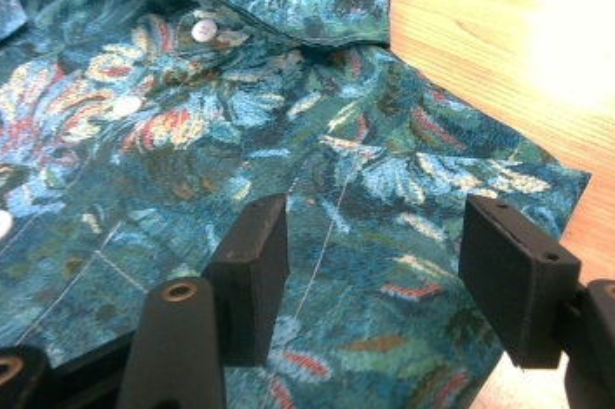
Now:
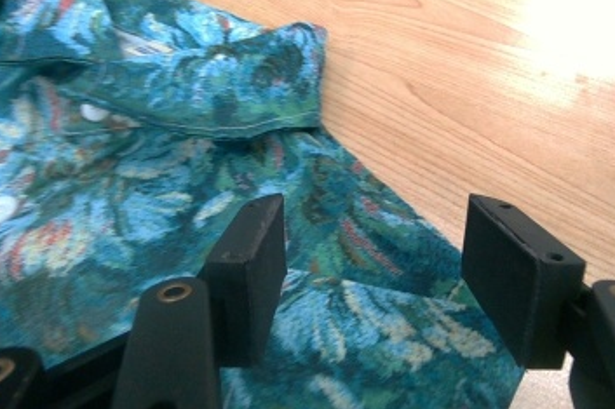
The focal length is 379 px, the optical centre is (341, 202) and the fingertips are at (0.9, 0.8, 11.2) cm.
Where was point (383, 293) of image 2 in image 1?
[451, 160]
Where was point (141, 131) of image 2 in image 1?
[241, 49]
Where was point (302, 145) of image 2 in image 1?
[377, 55]
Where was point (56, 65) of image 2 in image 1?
[165, 3]
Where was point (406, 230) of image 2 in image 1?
[469, 113]
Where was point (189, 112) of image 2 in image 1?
[285, 28]
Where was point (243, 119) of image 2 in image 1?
[329, 34]
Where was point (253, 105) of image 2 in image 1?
[336, 26]
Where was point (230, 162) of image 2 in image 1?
[317, 70]
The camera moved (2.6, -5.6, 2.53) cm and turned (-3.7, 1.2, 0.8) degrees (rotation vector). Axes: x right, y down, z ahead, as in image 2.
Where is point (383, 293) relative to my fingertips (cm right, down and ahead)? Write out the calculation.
Same point in image 1: (451, 160)
Lens distortion: small
Without the rotation = (451, 160) rotated by (3.7, -1.2, -0.8) degrees = (443, 134)
Disparity in y = 134 - 293 = -159 px
Pixels from centre = 134 - 202 = -68 px
Depth = (focal length × move down - pixels from centre × move ahead) / disparity = (379 × (-5.6) - (-68) × 2.53) / (-159) = (-2122.4 - (-172.04)) / (-159) = -1950.36 / (-159) = 12.3 cm
Right of the camera = (x - centre x) × depth / focal length = (383 - 341) × 12.3 / 379 = 1.4 cm
Down from the camera = (y - centre y) × depth / focal length = (293 - 202) × 12.3 / 379 = 3.0 cm
Offset = (right, down, depth) - fingertips = (1.4, 3.0, 12.3) - (0.9, 0.8, 11.2) = (0.5, 2.2, 1.1) cm
Between the fingers? no
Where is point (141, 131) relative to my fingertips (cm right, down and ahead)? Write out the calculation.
Same point in image 1: (241, 49)
Lens distortion: small
Without the rotation = (241, 49) rotated by (3.7, -1.2, -0.8) degrees = (227, 20)
Disparity in y = 20 - 131 = -111 px
Pixels from centre = 20 - 202 = -182 px
Depth = (focal length × move down - pixels from centre × move ahead) / disparity = (379 × (-5.6) - (-182) × 2.53) / (-111) = (-2122.4 - (-460.46)) / (-111) = -1661.94 / (-111) = 15.0 cm
Right of the camera = (x - centre x) × depth / focal length = (141 - 341) × 15.0 / 379 = -7.9 cm
Down from the camera = (y - centre y) × depth / focal length = (131 - 202) × 15.0 / 379 = -2.8 cm
Offset = (right, down, depth) - fingertips = (-7.9, -2.8, 15.0) - (0.9, 0.8, 11.2) = (-8.8, -3.6, 3.8) cm
Between the fingers? no
